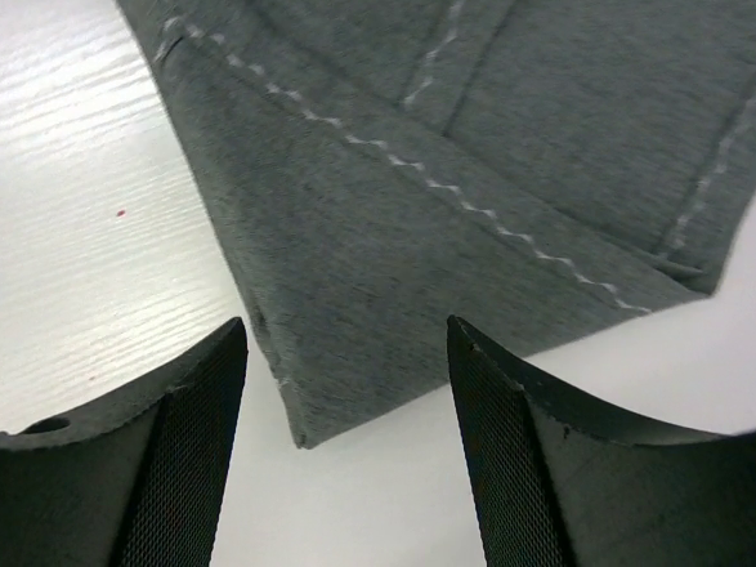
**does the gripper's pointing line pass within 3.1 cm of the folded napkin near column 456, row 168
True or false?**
False.

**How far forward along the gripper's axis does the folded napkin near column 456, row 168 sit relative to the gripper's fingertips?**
Around 10.8 cm.

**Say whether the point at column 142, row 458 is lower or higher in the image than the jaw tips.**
Lower.

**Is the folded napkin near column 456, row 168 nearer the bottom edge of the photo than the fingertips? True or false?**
False.

